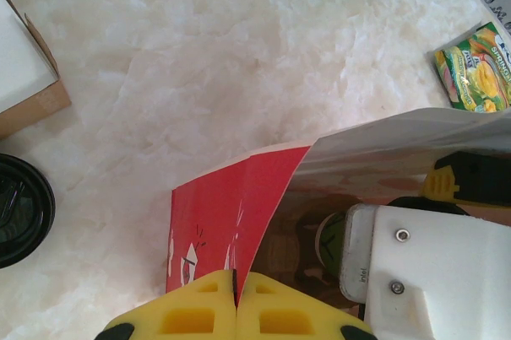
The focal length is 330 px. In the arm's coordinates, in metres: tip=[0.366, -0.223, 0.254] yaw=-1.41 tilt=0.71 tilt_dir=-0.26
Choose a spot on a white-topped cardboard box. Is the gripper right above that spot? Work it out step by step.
White-topped cardboard box: pixel (0, 63)
Spot straight below the gripper: (153, 247)
Gap right in the image ≈ -0.129 m
Gap up in the image ≈ 0.142 m
Image right, in the arm's axes = (cos(yaw), sin(yaw)) = (cos(-1.41), sin(-1.41)) = (0.160, -0.987)
Image up, in the arm's axes = (-sin(yaw), cos(yaw)) = (0.987, 0.160)
Move = gap right × image right + gap up × image up = -0.129 × (0.160, -0.987) + 0.142 × (0.987, 0.160) = (0.120, 0.150) m
New position = tip + move = (0.366, -0.223) + (0.120, 0.150) = (0.486, -0.073) m
Distance to move = √(0.120² + 0.150²) = 0.192 m
Lined up (within 0.02 m)? 0.192 ≥ 0.02, so no
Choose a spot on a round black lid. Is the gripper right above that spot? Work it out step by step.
Round black lid: pixel (4, 207)
Spot straight below the gripper: (153, 247)
Gap right in the image ≈ -0.120 m
Gap up in the image ≈ 0.033 m
Image right, in the arm's axes = (cos(yaw), sin(yaw)) = (cos(-1.41), sin(-1.41)) = (0.160, -0.987)
Image up, in the arm's axes = (-sin(yaw), cos(yaw)) = (0.987, 0.160)
Move = gap right × image right + gap up × image up = -0.120 × (0.160, -0.987) + 0.033 × (0.987, 0.160) = (0.013, 0.124) m
New position = tip + move = (0.366, -0.223) + (0.013, 0.124) = (0.379, -0.099) m
Distance to move = √(0.013² + 0.124²) = 0.125 m
Lined up (within 0.02 m)? 0.125 ≥ 0.02, so no
